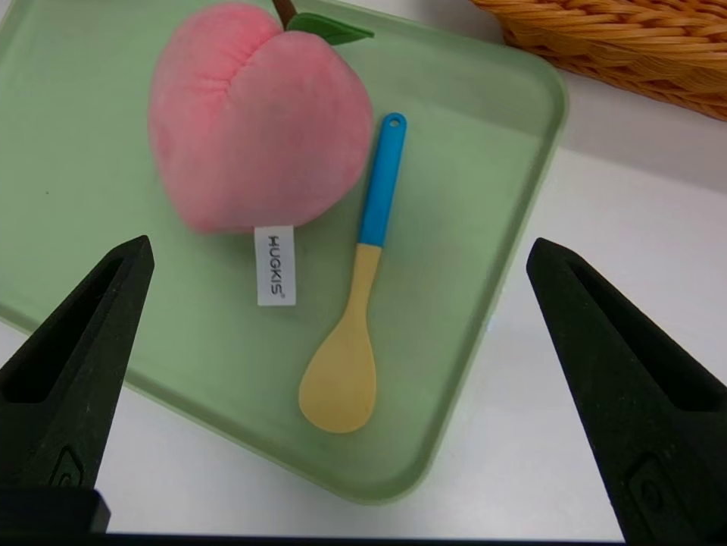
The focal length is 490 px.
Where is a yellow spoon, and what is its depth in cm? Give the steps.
Location: (338, 387)
Edge pixels: (329, 432), (393, 113)
Apparent size = √((393 - 329)² + (432 - 113)²) = 325 px
Actual size ≈ 18.3 cm
Distance = focal length × actual size / apparent size = 490 × 18.3 / 325 = 27.6 cm
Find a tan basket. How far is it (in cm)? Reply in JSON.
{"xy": [684, 51], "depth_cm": 19.5}
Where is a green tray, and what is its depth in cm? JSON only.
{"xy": [38, 190], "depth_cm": 33.5}
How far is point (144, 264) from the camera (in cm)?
11.4
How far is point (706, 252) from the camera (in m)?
0.26
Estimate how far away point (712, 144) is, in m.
0.27
